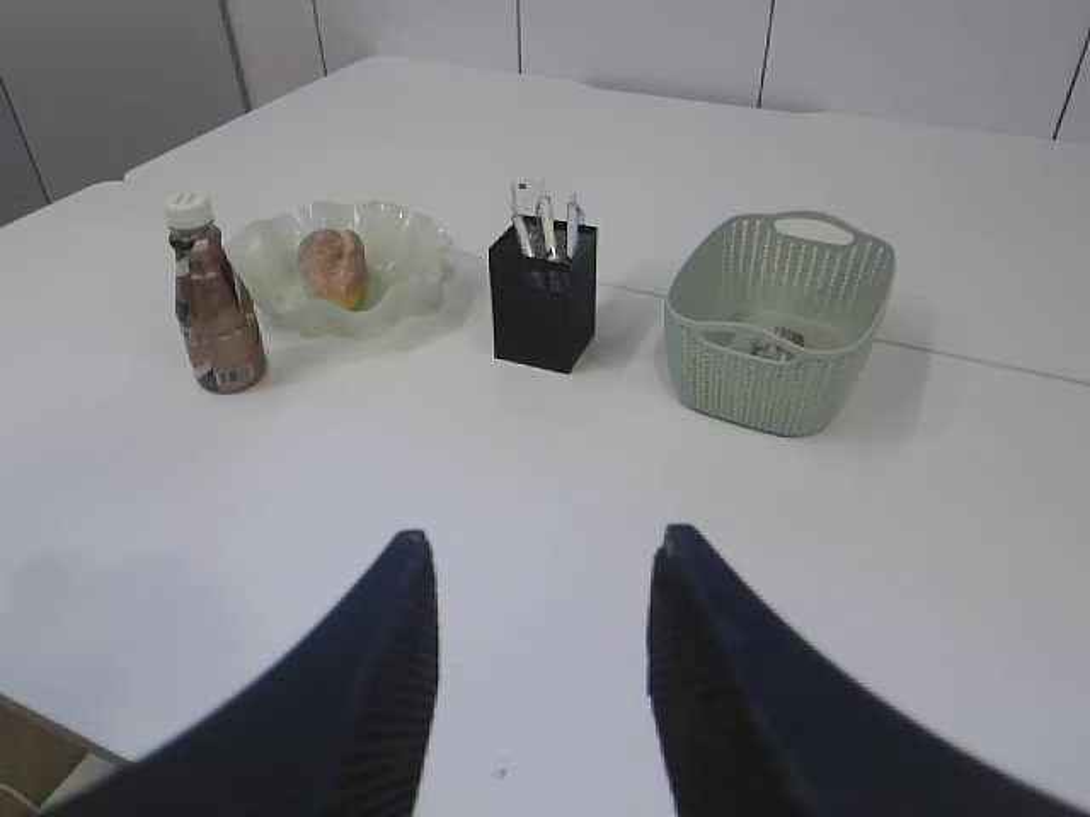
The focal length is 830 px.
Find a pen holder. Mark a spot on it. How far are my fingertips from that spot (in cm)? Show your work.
Where the fingertips would meet: pixel (540, 551), depth ≈ 12.1 cm
Pen holder: pixel (542, 298), depth ≈ 68.3 cm
Forward = object depth − fingertip depth = 68.3 − 12.1 = 56.2 cm
Right of the fingertips ≈ -0.4 cm
Down from the fingertips ≈ -8.9 cm
Straight-line distance = √(forward² + right² + down²) = √(56.2² + (-0.4)² + (-8.9)²) = 56.9 cm
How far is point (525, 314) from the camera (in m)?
0.700
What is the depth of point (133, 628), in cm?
50.9
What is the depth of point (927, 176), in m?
1.041
